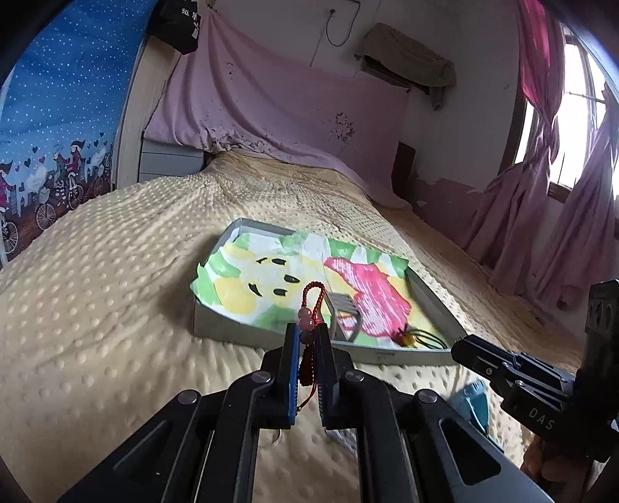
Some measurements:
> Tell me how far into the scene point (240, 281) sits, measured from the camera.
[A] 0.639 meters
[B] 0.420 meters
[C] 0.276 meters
C
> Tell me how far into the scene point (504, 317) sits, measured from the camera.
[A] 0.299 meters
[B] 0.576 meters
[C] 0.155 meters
B
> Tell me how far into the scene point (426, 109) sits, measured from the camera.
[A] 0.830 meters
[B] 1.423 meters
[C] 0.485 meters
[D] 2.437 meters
B
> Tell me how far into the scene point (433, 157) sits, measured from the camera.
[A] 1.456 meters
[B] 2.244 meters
A
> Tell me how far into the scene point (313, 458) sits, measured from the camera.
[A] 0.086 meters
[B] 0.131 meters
B
